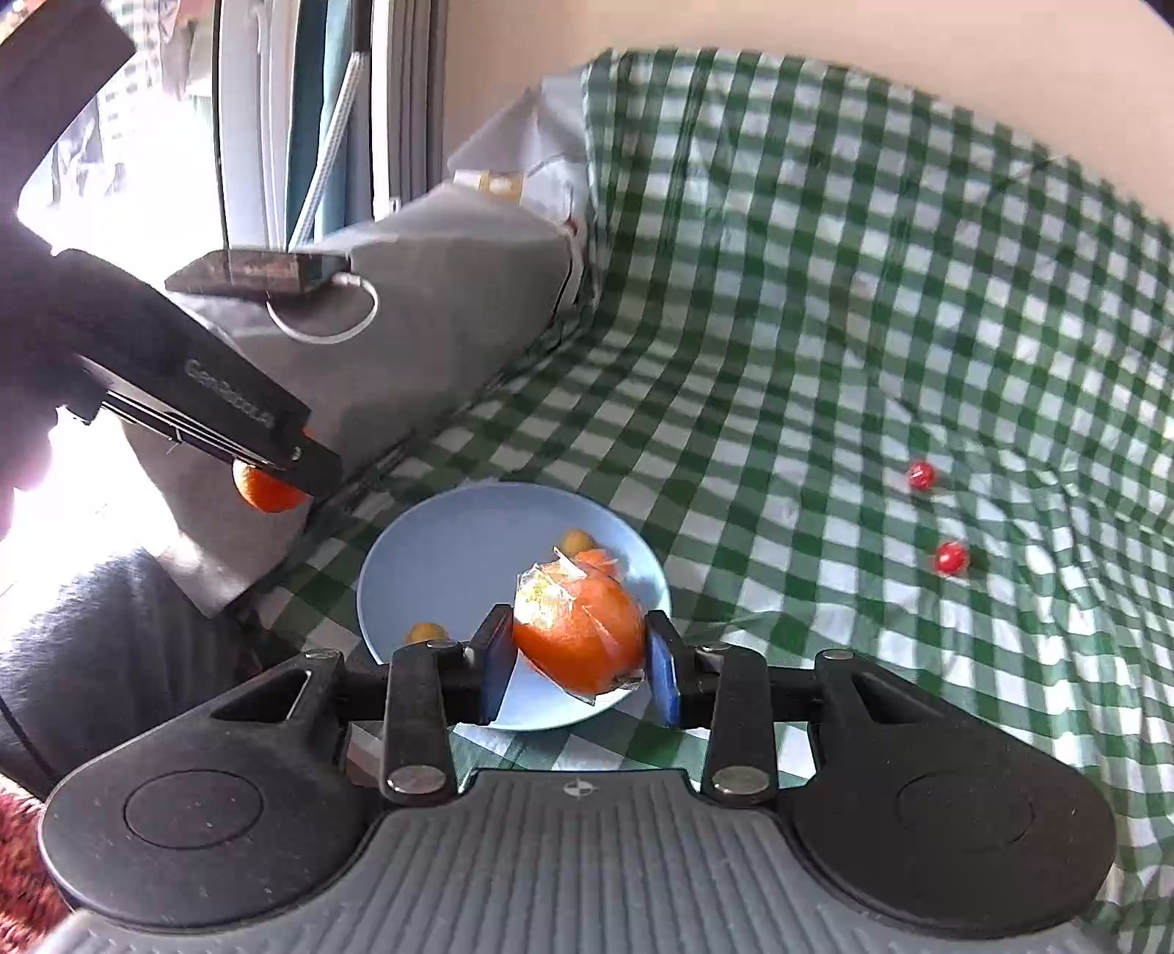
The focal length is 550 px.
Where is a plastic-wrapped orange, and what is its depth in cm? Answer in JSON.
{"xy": [580, 635], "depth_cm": 12.1}
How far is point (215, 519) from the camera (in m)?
0.283
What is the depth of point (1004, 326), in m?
0.527
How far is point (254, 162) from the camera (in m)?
0.818
